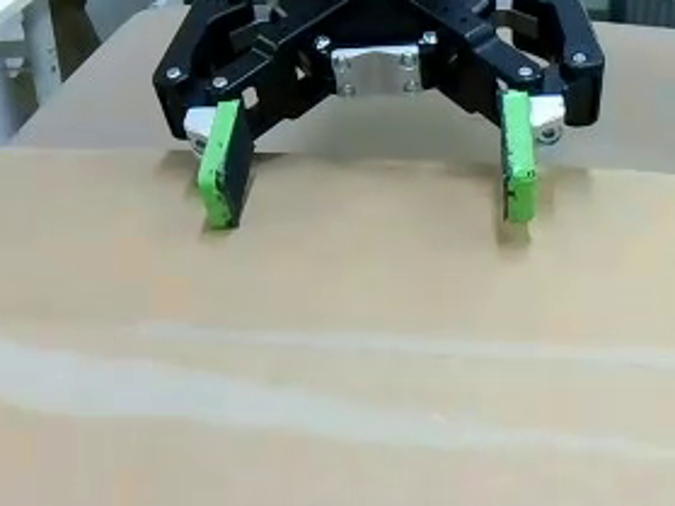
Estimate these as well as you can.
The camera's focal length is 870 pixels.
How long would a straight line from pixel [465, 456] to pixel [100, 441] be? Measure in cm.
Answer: They're about 7.9 cm apart.
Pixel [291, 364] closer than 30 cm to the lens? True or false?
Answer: True
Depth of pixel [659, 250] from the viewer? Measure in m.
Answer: Around 0.241 m.
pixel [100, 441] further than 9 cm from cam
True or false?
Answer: True
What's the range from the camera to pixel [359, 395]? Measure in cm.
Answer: Depth: 19.3 cm.
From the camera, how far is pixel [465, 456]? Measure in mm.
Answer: About 177 mm.
